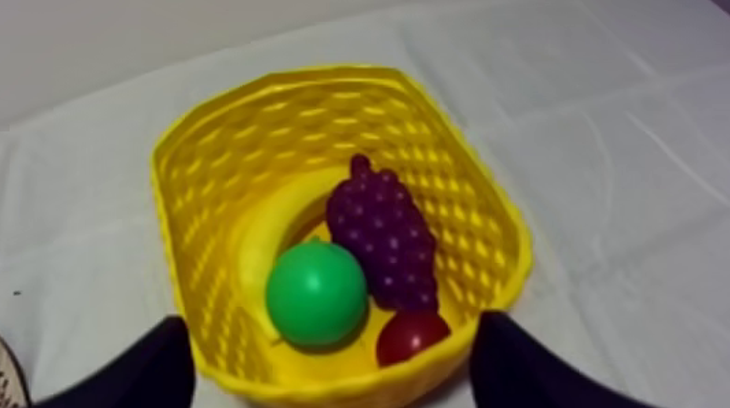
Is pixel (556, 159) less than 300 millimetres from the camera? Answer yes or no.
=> No
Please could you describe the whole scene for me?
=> A yellow basket with a woven-looking pattern sits on a creased white cloth. Inside it are a yellow banana, a bunch of purple grapes, a round green item and a round red item. Two dark gripper fingers reach in from the bottom edge, and part of another object shows at the lower left.
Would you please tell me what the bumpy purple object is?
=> It is a bunch of grapes, probably a toy one.
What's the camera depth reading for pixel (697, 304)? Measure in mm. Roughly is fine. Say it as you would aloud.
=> Three hundred forty millimetres
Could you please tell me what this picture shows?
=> The picture shows a yellow basket holding several pieces of what looks like toy fruit, set on a white cloth.
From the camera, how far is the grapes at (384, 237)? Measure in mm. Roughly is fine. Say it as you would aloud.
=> Three hundred forty-three millimetres
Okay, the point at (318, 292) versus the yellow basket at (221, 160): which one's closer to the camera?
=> The point at (318, 292)
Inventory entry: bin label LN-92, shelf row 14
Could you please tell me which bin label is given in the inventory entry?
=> The bin label is LN-92.
